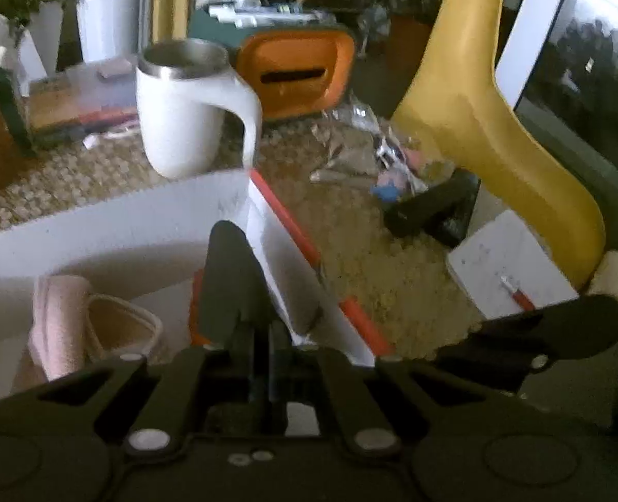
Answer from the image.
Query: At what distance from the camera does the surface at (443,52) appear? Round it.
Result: 74 cm
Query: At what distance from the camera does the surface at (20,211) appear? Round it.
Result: 30 cm
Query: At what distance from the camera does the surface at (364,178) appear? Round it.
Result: 44 cm
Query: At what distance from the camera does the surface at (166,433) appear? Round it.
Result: 6 cm
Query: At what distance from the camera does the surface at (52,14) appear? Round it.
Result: 104 cm
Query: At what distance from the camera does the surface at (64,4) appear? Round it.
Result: 106 cm
